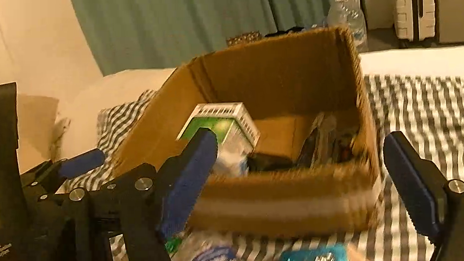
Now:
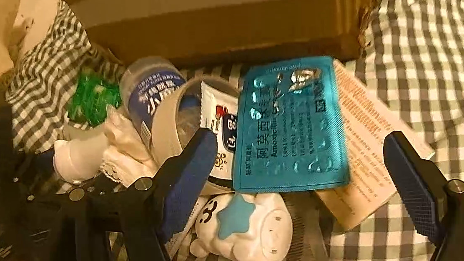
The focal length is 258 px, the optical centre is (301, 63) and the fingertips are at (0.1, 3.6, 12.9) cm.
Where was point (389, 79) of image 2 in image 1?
[394, 246]
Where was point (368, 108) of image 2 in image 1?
out of view
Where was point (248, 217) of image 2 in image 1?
out of view
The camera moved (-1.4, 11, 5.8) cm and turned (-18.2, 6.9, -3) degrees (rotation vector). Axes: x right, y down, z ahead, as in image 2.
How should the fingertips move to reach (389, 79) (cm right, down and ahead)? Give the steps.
In image 1: (394, 246)
Lens distortion: too large to triangulate
Estimated depth ≈ 21.4 cm
Right of the camera ≈ 7.7 cm
Down from the camera ≈ 1.3 cm
Offset = (right, down, depth) - fingertips = (7.7, 1.3, 21.4) - (0.1, 3.6, 12.9) = (7.6, -2.3, 8.5) cm
Is that point where the fingertips would close? no
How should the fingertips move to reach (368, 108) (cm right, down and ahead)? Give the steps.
In image 1: out of view, so can't triangulate
Estimated depth ≈ 16.8 cm
Right of the camera ≈ 4.5 cm
Down from the camera ≈ 3.0 cm
Offset = (right, down, depth) - fingertips = (4.5, 3.0, 16.8) - (0.1, 3.6, 12.9) = (4.4, -0.6, 3.9) cm
Is that point where the fingertips would close? no
